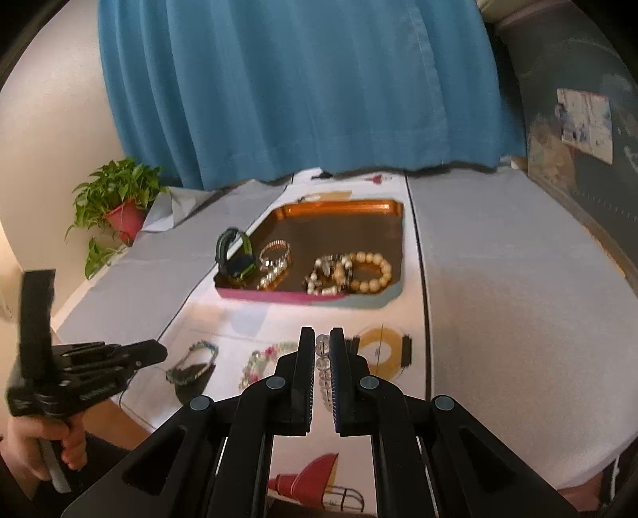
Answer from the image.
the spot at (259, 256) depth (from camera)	37.4 cm
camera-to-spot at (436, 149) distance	46.5 cm
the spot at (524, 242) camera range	26.1 cm
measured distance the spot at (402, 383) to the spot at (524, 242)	27.6 cm
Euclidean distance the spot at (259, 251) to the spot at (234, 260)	6.2 cm
